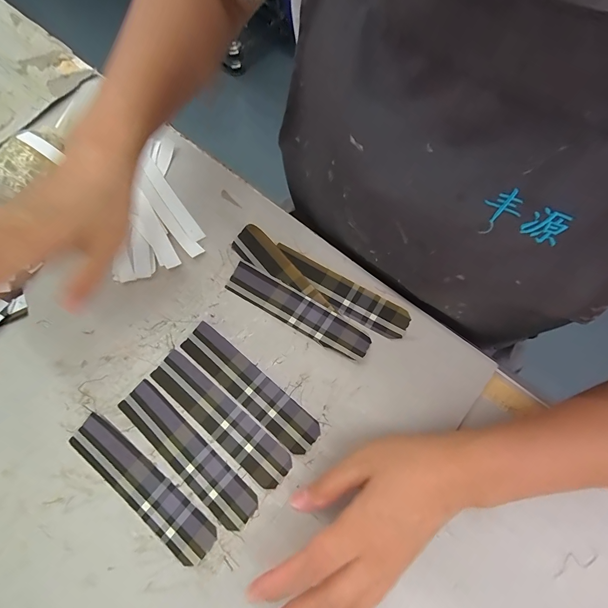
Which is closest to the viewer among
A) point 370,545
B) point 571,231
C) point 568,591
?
point 571,231

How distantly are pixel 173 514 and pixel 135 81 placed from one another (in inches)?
12.90

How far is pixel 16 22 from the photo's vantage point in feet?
1.414

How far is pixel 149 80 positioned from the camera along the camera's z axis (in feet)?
0.832

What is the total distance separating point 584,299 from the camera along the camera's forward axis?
169 mm

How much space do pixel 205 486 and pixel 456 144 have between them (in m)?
0.291

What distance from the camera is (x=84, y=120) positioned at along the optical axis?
24.2cm

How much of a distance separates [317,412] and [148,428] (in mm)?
143

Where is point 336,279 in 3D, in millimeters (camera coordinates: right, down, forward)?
(31, -23, 314)

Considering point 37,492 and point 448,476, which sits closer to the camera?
point 448,476

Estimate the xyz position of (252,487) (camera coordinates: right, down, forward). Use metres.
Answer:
(-0.041, 0.145, 0.257)

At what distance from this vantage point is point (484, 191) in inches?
7.02

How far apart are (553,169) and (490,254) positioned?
0.162ft

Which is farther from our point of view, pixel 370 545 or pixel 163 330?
pixel 163 330

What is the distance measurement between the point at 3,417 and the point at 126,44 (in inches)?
12.64

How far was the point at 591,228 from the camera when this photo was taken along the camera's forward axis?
15.4 cm

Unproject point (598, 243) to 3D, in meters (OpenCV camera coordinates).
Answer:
(0.133, -0.027, 0.153)

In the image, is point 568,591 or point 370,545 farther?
point 568,591

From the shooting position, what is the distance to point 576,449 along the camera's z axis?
0.214 metres

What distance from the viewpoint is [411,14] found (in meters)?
0.162

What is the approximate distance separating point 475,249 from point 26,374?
370 mm

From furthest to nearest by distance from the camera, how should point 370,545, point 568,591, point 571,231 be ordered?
point 568,591
point 370,545
point 571,231

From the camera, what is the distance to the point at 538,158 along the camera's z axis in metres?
0.157
